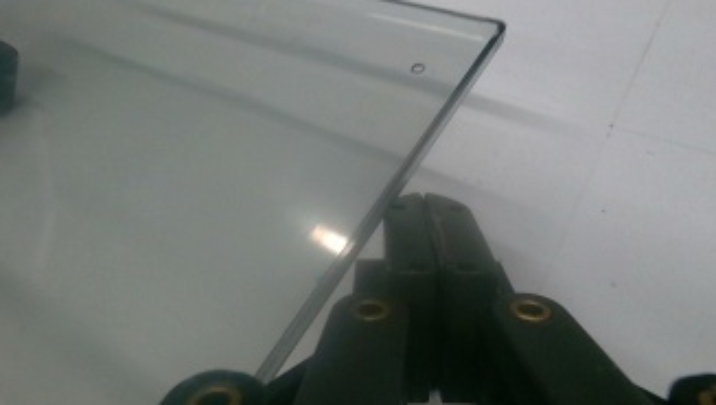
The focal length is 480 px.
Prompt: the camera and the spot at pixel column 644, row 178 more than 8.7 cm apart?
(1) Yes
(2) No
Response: 1

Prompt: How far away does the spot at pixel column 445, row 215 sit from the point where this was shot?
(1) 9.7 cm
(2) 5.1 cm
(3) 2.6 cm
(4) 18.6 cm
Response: 1

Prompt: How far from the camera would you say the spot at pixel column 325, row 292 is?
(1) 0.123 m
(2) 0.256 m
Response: 1

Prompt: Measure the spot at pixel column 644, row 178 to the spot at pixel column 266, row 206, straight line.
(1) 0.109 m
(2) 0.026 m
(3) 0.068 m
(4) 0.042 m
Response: 1

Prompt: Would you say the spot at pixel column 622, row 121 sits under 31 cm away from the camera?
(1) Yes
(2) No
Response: 1

